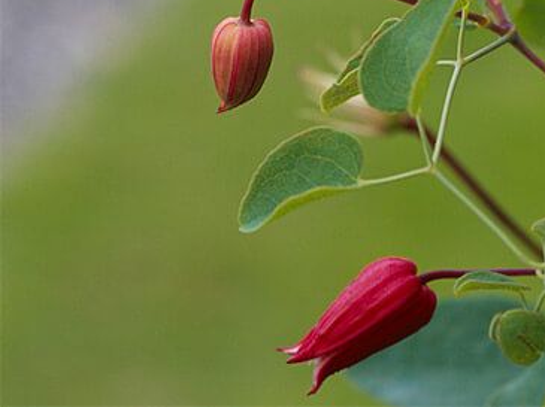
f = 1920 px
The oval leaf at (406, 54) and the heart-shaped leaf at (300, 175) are two inches apart.
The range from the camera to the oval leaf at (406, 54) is twenty inches.
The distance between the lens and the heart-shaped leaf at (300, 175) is twenty-one inches.
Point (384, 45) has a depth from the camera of twenty inches.
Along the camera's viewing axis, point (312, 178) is twenty-one inches out.
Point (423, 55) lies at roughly twenty inches from the camera.
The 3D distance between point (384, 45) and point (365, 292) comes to three inches.
